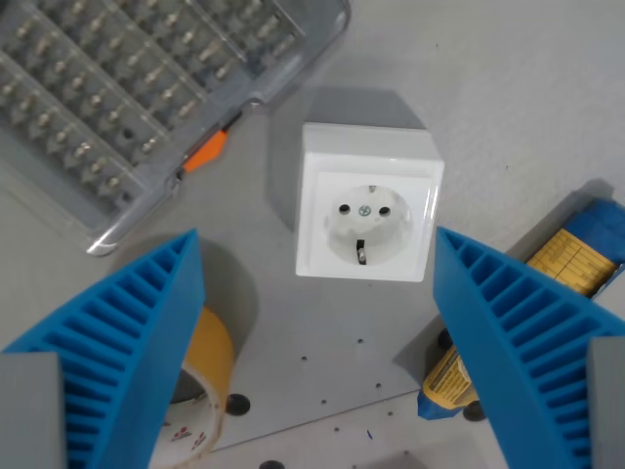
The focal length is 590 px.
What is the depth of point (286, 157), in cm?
29.9
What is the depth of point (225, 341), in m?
0.338
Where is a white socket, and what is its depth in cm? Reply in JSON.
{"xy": [369, 178], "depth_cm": 25.5}
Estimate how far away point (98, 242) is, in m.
0.297
